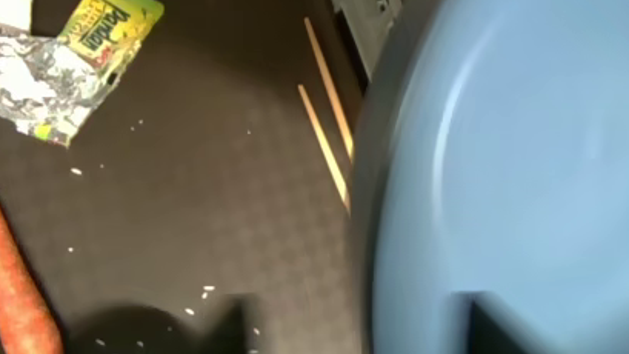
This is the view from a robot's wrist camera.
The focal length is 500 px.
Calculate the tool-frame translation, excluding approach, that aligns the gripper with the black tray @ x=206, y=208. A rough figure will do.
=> left by 11 cm, then down by 14 cm
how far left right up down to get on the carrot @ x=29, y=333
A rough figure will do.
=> left by 20 cm, then down by 17 cm
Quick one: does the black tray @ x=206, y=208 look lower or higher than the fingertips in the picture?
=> higher
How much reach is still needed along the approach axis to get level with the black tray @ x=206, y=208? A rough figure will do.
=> 24 cm
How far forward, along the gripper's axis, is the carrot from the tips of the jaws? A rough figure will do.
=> 15 cm
